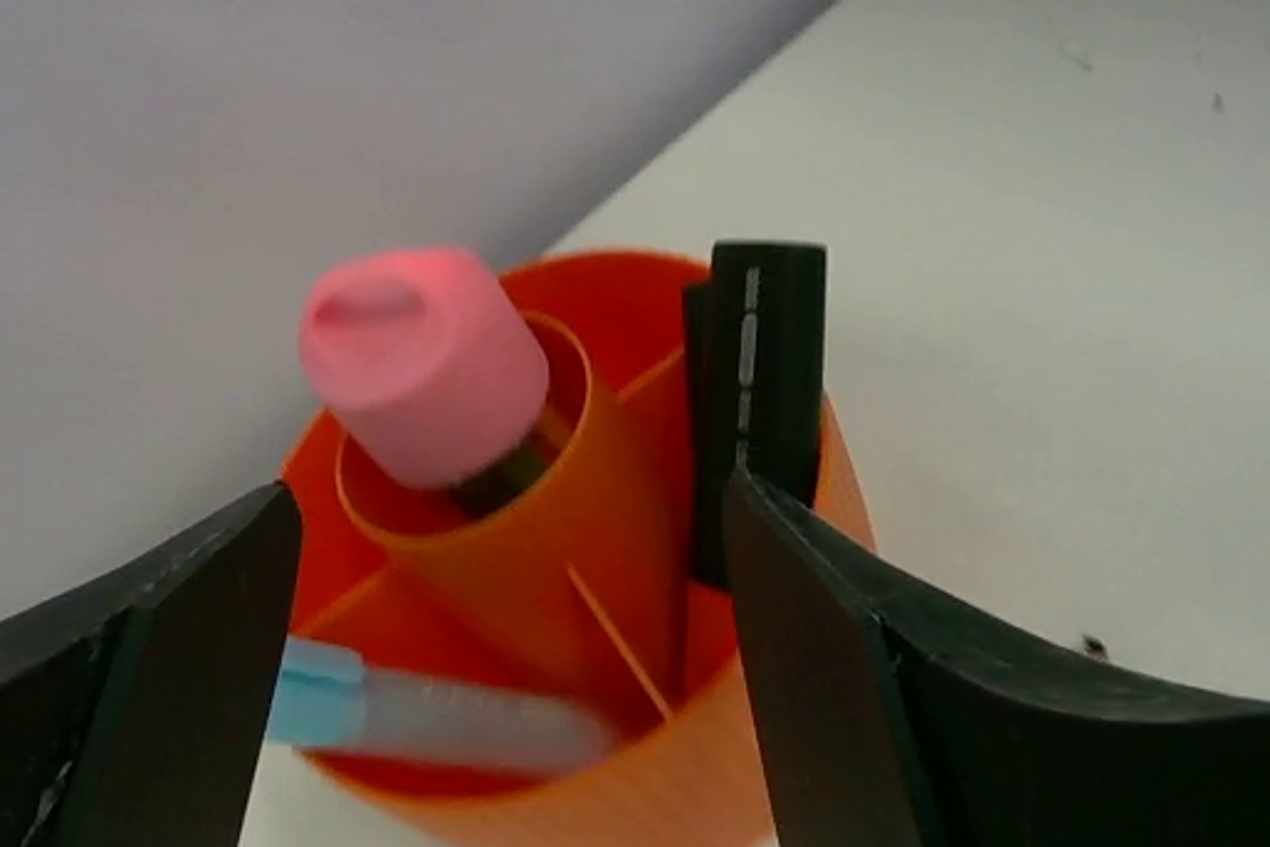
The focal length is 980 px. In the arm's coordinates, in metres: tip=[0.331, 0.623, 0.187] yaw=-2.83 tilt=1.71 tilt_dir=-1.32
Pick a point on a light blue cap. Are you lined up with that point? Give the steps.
Light blue cap: at (317, 714)
Spot straight below the gripper: (740, 826)
Error right in the picture ≈ -0.061 m
Error up in the picture ≈ 0.001 m
Picture right, in the arm's axes = (cos(yaw), sin(yaw)) = (cos(-2.83), sin(-2.83)) = (-0.952, -0.307)
Picture up, in the arm's axes = (-sin(yaw), cos(yaw)) = (0.307, -0.952)
Move = error right · picture right + error up · picture up = -0.061 · (-0.952, -0.307) + 0.001 · (0.307, -0.952) = (0.058, 0.018) m
New position = tip + move = (0.331, 0.623) + (0.058, 0.018) = (0.389, 0.641) m
Distance to move = √(0.058² + 0.018²) = 0.061 m
Lined up (within 0.02 m)? 0.061 ≥ 0.02, so no
